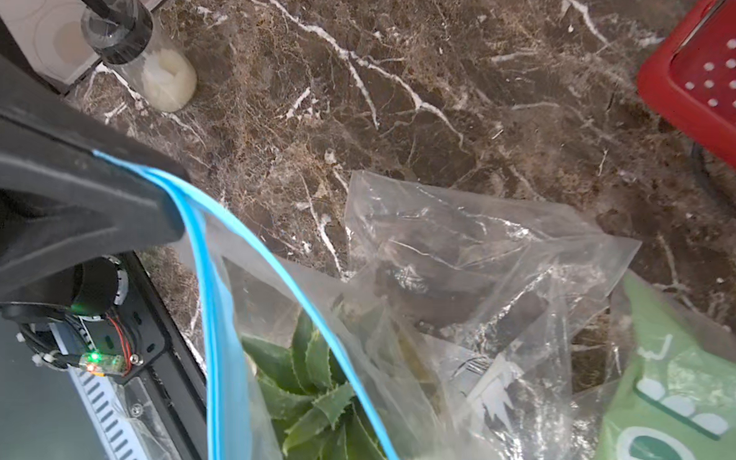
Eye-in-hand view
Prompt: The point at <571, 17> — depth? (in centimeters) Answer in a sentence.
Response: I'd say 45.3 centimeters.

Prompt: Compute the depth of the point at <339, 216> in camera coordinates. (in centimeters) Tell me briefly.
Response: 42.8 centimeters, roughly.

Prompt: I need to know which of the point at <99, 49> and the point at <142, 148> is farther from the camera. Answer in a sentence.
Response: I'd go with the point at <99, 49>.

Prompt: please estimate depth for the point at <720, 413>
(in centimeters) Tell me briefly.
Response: About 29.3 centimeters.

